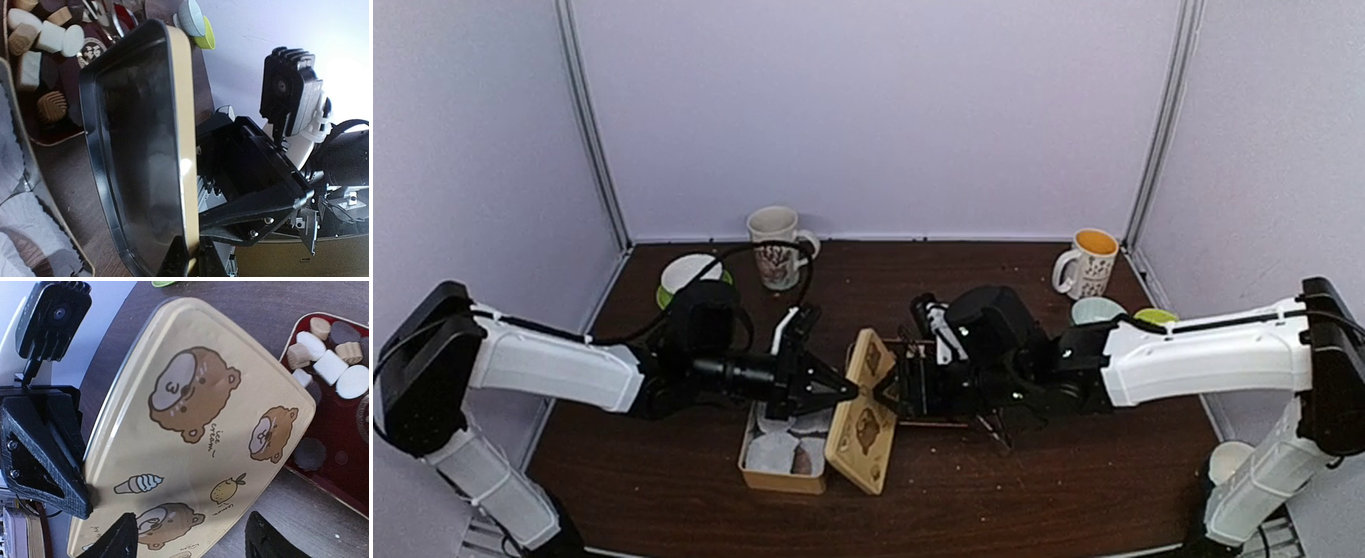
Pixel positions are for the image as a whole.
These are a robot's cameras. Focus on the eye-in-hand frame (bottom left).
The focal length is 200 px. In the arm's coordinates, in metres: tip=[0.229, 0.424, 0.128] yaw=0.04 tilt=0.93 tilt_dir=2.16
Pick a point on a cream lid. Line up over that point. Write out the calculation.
Cream lid: pixel (196, 425)
Spot straight below the gripper: (224, 513)
Error right in the image ≈ 0.017 m, after correcting for the viewing angle (in raw pixels, the point is left of the landing spot)
Error up in the image ≈ 0.045 m
Image right, in the arm's axes = (cos(yaw), sin(yaw)) = (cos(0.04), sin(0.04)) = (0.999, 0.040)
Image up, in the arm's axes = (-sin(yaw), cos(yaw)) = (-0.040, 0.999)
Move = error right × image right + error up × image up = 0.017 × (0.999, 0.040) + 0.045 × (-0.040, 0.999) = (0.015, 0.046) m
Goal = tip + move = (0.229, 0.424) + (0.015, 0.046) = (0.244, 0.470) m
Distance to move = √(0.015² + 0.046²) = 0.048 m
Lined up before the move (within 0.02 m)? 0.048 ≥ 0.02, so no
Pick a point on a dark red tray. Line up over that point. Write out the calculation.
Dark red tray: pixel (340, 477)
Spot straight below the gripper: (224, 513)
Error right in the image ≈ 0.088 m
Error up in the image ≈ 0.014 m
Image right, in the arm's axes = (cos(yaw), sin(yaw)) = (cos(0.04), sin(0.04)) = (0.999, 0.040)
Image up, in the arm's axes = (-sin(yaw), cos(yaw)) = (-0.040, 0.999)
Move = error right × image right + error up × image up = 0.088 × (0.999, 0.040) + 0.014 × (-0.040, 0.999) = (0.087, 0.018) m
Goal = tip + move = (0.229, 0.424) + (0.087, 0.018) = (0.316, 0.442) m
Distance to move = √(0.087² + 0.018²) = 0.089 m
Lined up before the move (within 0.02 m)? 0.089 ≥ 0.02, so no
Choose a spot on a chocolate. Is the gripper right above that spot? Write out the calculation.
Chocolate: pixel (328, 362)
Spot straight below the gripper: (224, 513)
Error right in the image ≈ 0.099 m
Error up in the image ≈ 0.118 m
Image right, in the arm's axes = (cos(yaw), sin(yaw)) = (cos(0.04), sin(0.04)) = (0.999, 0.040)
Image up, in the arm's axes = (-sin(yaw), cos(yaw)) = (-0.040, 0.999)
Move = error right × image right + error up × image up = 0.099 × (0.999, 0.040) + 0.118 × (-0.040, 0.999) = (0.094, 0.122) m
Goal = tip + move = (0.229, 0.424) + (0.094, 0.122) = (0.323, 0.546) m
Distance to move = √(0.094² + 0.122²) = 0.154 m
Lined up (within 0.02 m)? 0.154 ≥ 0.02, so no
